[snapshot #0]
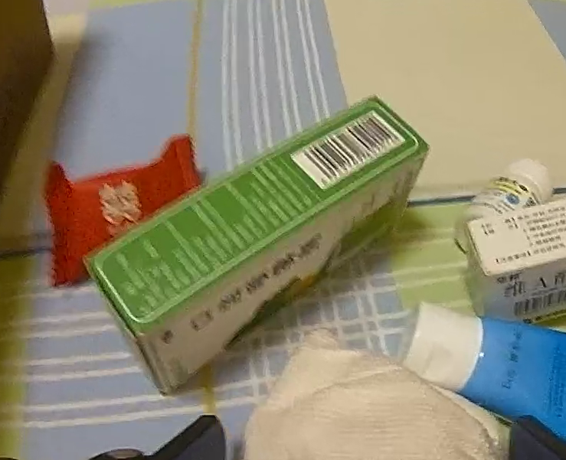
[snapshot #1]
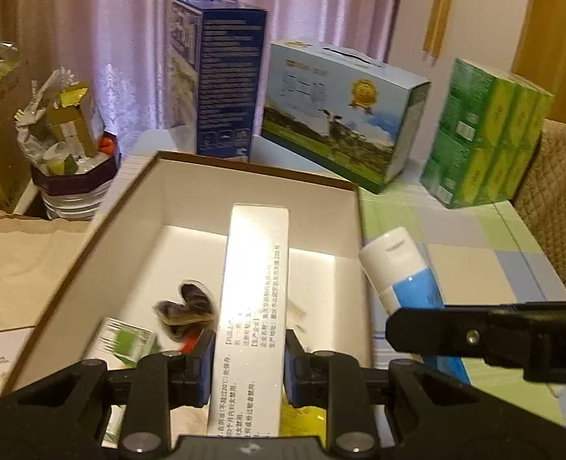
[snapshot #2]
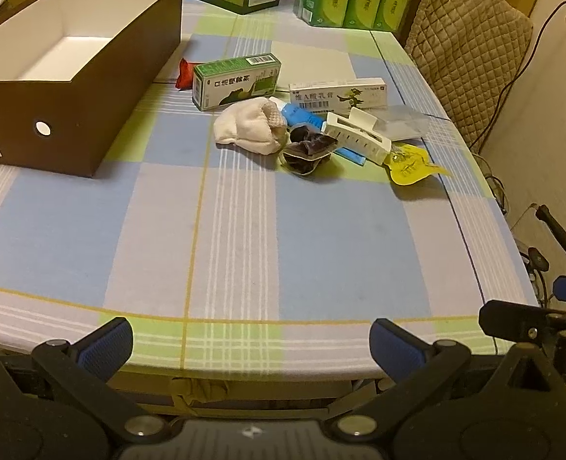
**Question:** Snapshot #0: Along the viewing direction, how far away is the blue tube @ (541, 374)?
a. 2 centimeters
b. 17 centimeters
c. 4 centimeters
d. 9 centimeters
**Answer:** b

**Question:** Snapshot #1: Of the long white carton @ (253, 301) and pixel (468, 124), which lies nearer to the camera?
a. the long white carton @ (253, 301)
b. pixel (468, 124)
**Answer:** a

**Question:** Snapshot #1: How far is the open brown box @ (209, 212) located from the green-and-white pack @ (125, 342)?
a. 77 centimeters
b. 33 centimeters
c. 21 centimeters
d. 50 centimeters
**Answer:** c

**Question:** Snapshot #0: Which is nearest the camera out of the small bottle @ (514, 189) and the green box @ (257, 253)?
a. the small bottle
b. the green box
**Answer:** b

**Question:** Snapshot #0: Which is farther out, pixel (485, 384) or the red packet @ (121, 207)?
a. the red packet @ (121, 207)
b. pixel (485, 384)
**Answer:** a

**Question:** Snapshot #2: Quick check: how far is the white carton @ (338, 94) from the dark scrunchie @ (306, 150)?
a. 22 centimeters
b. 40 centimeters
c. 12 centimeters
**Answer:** c

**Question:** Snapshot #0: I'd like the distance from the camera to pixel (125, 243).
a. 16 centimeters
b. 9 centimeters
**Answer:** a

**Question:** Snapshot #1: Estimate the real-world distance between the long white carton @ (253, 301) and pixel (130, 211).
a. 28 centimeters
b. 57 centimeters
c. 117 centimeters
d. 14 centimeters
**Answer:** a

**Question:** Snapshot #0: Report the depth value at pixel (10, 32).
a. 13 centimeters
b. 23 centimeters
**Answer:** b

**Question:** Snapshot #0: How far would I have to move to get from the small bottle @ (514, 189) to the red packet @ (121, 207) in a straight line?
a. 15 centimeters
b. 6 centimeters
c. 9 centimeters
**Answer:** a

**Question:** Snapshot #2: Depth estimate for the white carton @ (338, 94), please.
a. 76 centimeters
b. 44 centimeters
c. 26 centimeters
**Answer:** b

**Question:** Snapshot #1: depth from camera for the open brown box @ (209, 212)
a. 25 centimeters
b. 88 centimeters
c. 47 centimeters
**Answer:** c

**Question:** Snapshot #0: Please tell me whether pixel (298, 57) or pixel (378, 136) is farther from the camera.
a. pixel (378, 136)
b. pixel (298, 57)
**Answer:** b

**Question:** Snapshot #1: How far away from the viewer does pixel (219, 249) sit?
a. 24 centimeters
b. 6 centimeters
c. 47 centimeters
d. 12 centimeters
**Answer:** c

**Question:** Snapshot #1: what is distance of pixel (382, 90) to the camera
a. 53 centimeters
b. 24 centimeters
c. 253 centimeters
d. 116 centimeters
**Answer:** a

